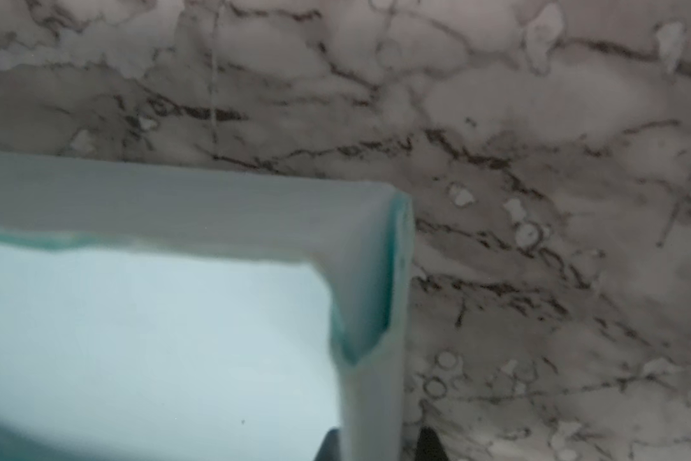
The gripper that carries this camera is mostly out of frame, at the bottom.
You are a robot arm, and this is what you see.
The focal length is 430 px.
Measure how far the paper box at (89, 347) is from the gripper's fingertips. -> 8.1 centimetres.
